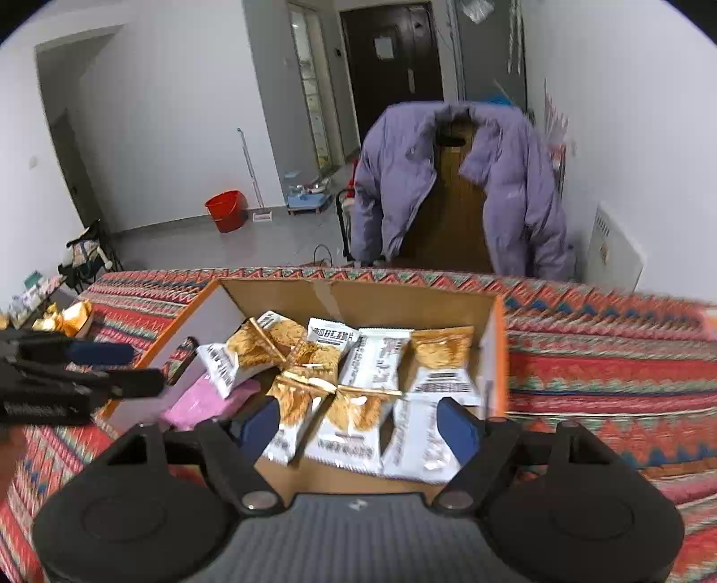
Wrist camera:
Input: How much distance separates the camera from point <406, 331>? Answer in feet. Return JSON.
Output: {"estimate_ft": 1.1}
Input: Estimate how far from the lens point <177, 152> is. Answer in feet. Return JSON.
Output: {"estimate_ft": 8.0}
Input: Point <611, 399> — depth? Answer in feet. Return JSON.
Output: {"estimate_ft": 0.8}
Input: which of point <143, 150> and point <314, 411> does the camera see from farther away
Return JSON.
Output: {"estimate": "point <143, 150>"}
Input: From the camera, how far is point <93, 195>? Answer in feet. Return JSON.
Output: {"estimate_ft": 9.8}
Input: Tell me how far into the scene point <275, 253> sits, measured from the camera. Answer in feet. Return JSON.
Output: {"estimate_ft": 7.2}
